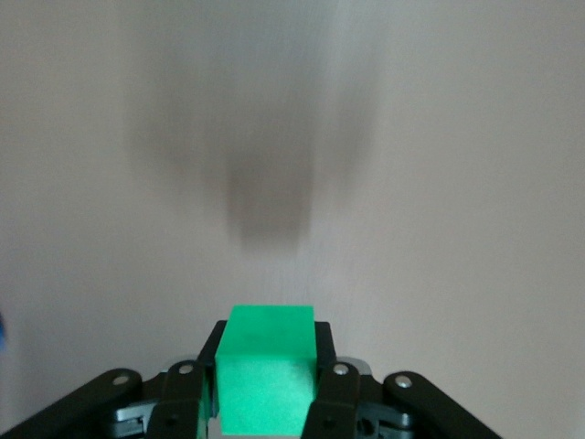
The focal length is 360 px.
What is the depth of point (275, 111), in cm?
19.7
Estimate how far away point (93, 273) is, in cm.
22.1
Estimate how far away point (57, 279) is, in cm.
22.3
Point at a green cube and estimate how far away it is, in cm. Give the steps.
Location: (267, 371)
Edges: (217, 370), (315, 370)
Span in pixels = 315 - 217 = 98 px
Physical span ≈ 3.3 cm
Distance from the camera = focal length · physical span / span in pixels = 360 · 3.3 / 98 = 12.1 cm
